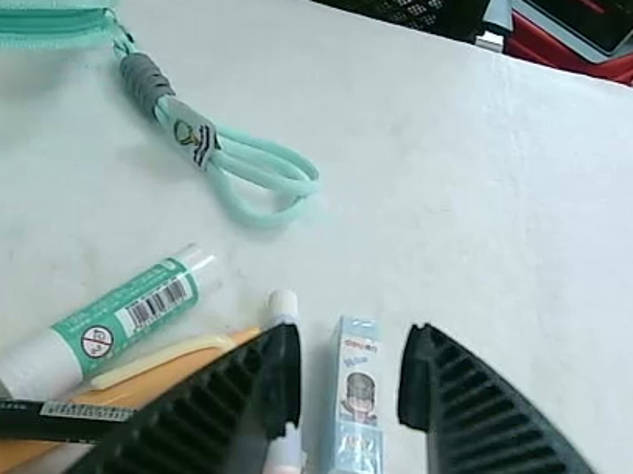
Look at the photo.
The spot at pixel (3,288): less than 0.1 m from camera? No
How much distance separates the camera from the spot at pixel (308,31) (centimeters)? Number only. 41.4
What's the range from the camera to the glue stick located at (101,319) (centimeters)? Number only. 21.8
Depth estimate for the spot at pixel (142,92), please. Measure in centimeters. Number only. 32.6
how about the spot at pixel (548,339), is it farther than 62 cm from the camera No
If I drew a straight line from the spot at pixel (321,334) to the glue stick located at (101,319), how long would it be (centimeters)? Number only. 8.2
